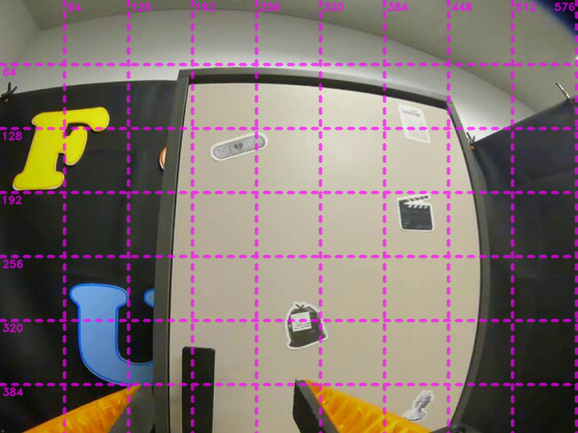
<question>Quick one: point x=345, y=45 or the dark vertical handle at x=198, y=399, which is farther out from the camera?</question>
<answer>Point x=345, y=45</answer>
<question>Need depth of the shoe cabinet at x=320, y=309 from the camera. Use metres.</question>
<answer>Roughly 0.295m</answer>
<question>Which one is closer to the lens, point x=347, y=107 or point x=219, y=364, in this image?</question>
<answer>Point x=219, y=364</answer>
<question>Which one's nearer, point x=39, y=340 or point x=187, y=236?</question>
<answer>Point x=187, y=236</answer>
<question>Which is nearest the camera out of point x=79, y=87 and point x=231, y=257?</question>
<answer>Point x=231, y=257</answer>
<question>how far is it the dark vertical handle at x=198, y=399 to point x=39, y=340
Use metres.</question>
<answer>Roughly 0.560m</answer>
